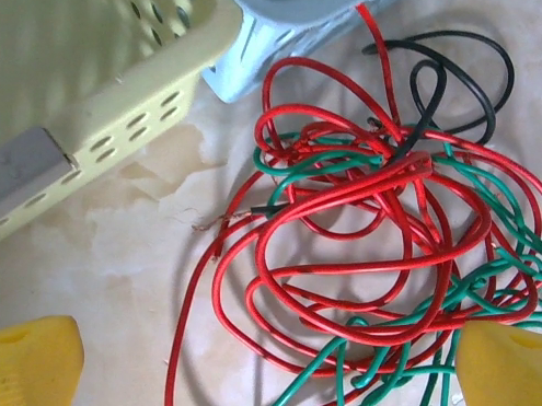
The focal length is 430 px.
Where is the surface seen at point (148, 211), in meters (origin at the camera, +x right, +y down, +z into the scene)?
(-0.052, 0.004, 0.184)

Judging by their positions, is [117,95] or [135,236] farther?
[135,236]

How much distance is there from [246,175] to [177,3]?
0.264 feet

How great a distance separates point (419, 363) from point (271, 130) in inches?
4.84

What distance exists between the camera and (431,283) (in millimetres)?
207

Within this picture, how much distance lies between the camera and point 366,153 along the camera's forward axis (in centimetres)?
16.9

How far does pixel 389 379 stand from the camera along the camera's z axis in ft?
0.58

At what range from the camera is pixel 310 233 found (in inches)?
7.82

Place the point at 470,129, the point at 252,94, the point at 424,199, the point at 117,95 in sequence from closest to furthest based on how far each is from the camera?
the point at 117,95 < the point at 424,199 < the point at 252,94 < the point at 470,129

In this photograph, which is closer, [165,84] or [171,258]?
[165,84]

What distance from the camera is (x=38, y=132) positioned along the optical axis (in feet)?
0.33

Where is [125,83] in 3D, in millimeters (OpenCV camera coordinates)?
(-37, -30, 107)

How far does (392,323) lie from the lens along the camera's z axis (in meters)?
0.18

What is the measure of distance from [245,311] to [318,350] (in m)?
0.04

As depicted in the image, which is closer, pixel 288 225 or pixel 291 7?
pixel 291 7

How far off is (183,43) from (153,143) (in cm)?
8.4

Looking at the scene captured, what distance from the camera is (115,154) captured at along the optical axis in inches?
6.64

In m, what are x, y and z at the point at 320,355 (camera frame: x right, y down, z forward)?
(0.019, 0.060, 0.173)

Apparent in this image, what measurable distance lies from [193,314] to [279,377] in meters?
0.04

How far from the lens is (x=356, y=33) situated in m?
0.23

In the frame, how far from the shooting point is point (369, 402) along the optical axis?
16.7cm

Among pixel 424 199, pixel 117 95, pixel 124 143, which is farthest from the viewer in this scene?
pixel 424 199

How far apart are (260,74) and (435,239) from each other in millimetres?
104
